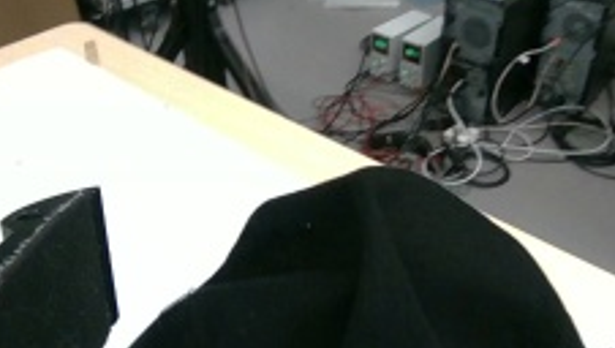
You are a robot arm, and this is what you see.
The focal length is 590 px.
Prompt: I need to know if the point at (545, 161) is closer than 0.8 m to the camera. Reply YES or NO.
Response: NO

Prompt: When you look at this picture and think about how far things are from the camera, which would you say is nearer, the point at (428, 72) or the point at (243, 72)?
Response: the point at (243, 72)

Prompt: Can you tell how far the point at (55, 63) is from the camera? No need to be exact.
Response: 0.6 m

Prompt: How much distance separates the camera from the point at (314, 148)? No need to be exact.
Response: 0.5 m

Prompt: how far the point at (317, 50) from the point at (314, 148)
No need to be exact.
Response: 1.6 m

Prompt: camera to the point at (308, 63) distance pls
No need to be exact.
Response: 2.0 m

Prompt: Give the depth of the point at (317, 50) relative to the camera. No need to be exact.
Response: 2.1 m

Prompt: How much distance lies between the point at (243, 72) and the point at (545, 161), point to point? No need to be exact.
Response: 0.8 m

